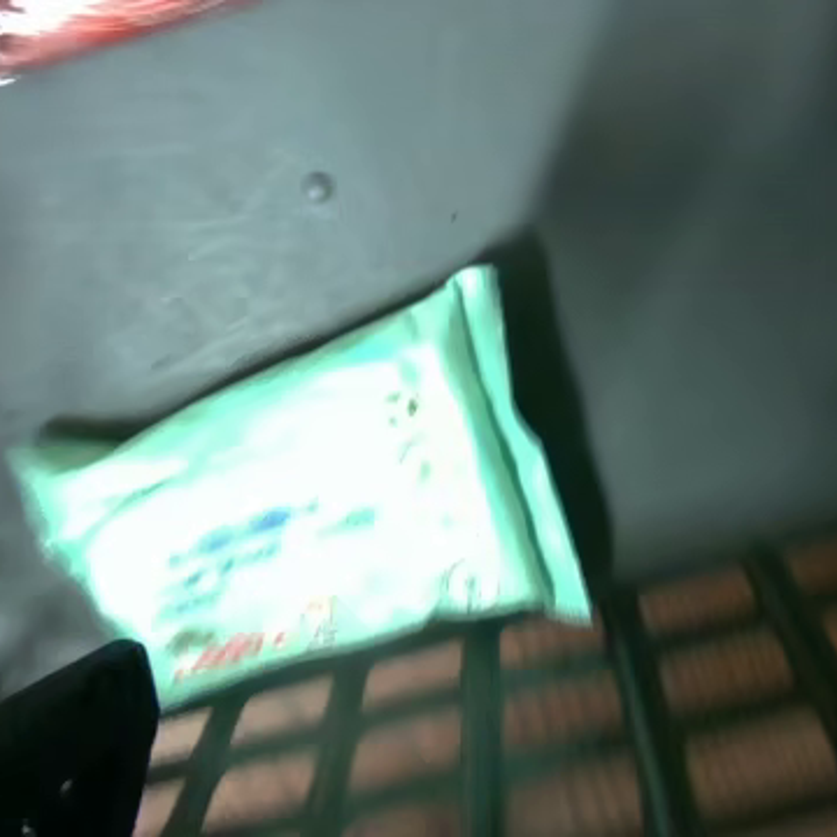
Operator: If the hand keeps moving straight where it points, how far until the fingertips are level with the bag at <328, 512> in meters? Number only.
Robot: 0.078
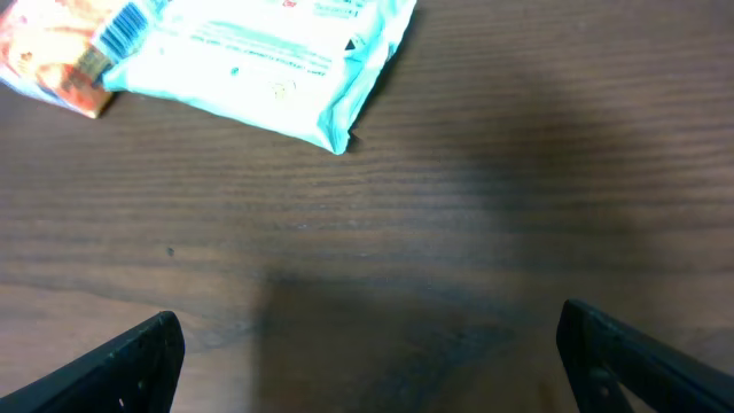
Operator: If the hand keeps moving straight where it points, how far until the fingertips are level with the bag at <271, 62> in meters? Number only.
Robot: 0.076
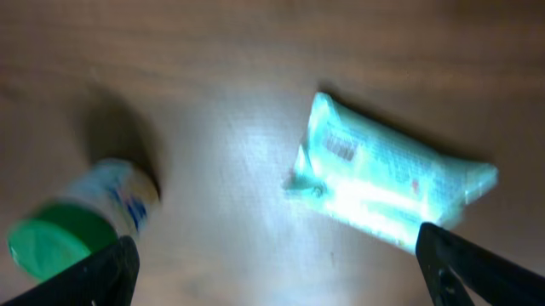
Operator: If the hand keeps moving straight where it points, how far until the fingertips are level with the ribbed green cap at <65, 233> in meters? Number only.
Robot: 0.063
